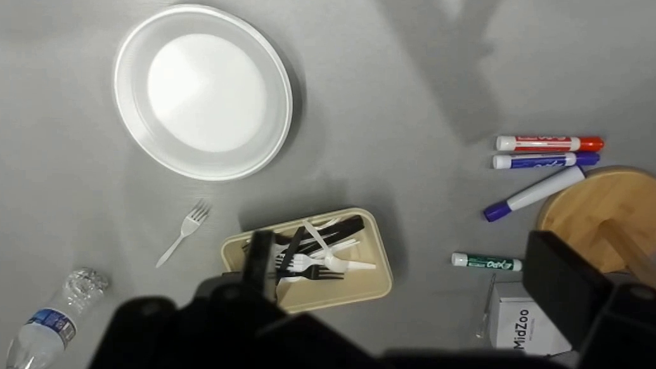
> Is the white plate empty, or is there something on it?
The white plate is empty.
> Estimate depth: the white box at x=527, y=325.
689 mm
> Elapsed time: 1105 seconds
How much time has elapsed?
1105 seconds have elapsed.
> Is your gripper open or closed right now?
My gripper is open, with its fingers spread wide apart.
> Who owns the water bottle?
Can't tell from the photo.
